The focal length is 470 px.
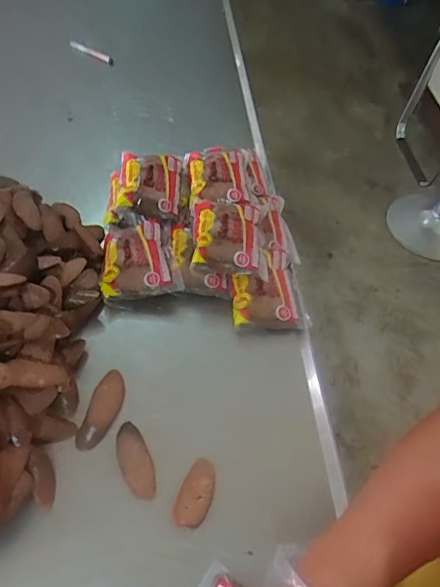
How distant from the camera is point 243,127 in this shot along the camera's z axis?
100.1cm

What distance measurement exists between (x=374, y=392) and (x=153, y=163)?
1.154 meters

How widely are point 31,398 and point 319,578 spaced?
38.0cm

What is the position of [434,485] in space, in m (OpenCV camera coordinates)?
(0.182, 0.162, 0.394)

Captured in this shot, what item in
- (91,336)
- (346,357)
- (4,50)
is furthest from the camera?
(346,357)

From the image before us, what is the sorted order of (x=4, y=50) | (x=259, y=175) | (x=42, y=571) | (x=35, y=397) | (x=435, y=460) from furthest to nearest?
(x=4, y=50) → (x=259, y=175) → (x=35, y=397) → (x=42, y=571) → (x=435, y=460)

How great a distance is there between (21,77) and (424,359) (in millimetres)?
1638

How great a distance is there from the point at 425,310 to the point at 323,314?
0.394 m

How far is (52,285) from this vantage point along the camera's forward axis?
2.131 feet

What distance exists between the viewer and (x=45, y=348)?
0.607m

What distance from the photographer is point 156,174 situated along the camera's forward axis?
0.757m

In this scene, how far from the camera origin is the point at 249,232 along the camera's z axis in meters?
0.712

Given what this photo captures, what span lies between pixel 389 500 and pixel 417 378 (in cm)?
134.5

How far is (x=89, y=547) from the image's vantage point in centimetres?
52.9

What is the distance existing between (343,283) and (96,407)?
4.584ft

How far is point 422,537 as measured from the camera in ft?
1.314

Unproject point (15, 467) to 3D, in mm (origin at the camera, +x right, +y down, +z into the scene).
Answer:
(-235, 200, 535)

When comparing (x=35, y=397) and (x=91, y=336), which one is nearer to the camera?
(x=35, y=397)

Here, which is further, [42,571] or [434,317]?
[434,317]

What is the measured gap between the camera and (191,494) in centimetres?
55.1

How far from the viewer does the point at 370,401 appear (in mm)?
1547

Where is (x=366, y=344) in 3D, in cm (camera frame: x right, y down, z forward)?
(52.3, 18.4, 166.8)

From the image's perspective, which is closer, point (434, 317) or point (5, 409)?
point (5, 409)
